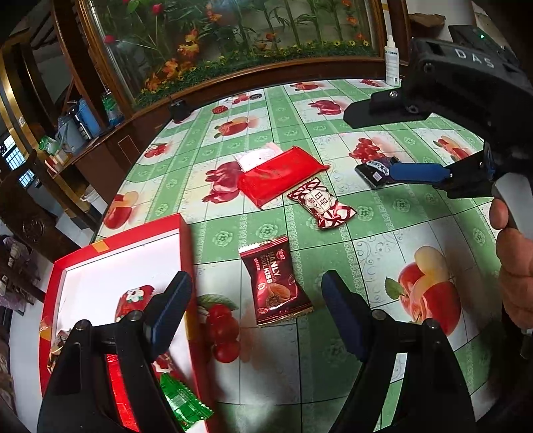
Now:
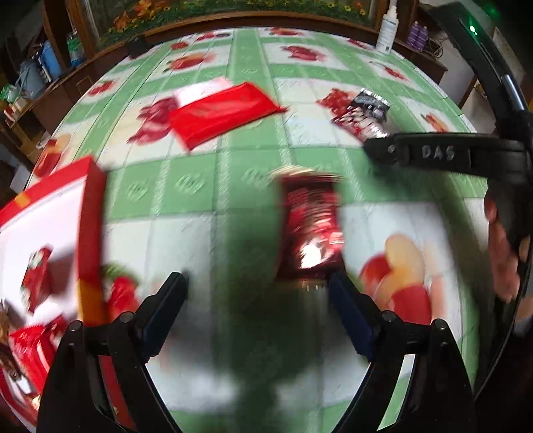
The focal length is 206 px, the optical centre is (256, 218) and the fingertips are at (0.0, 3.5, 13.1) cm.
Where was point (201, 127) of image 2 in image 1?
[267, 187]
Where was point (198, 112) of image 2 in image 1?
[262, 175]
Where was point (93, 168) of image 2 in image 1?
[182, 222]
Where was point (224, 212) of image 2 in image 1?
[296, 250]
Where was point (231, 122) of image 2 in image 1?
[289, 182]
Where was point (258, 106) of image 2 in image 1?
[307, 166]
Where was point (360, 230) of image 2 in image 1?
[395, 249]
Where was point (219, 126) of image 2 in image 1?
[280, 186]
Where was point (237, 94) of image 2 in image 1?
[289, 157]
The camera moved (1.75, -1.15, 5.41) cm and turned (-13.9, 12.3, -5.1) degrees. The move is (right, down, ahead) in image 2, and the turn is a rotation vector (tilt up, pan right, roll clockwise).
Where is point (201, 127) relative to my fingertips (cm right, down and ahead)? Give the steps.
Match in image 1: (267, 187)
Lens distortion: too large to triangulate
Estimated depth: about 15.8 cm
Right of the camera: about -4.7 cm
Down from the camera: about -7.7 cm
From the fingertips = (right, down, depth) - fingertips = (-4.7, -7.7, 15.8) - (0.0, 3.5, 13.1) = (-4.7, -11.2, 2.7) cm
Would closing now pinch that exact spot? no
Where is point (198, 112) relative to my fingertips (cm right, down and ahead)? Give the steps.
Match in image 1: (262, 175)
Lens distortion: too large to triangulate
Estimated depth: about 16.4 cm
Right of the camera: about -5.3 cm
Down from the camera: about -9.6 cm
From the fingertips = (right, down, depth) - fingertips = (-5.3, -9.6, 16.4) - (0.0, 3.5, 13.1) = (-5.3, -13.1, 3.3) cm
Would closing now pinch that exact spot? no
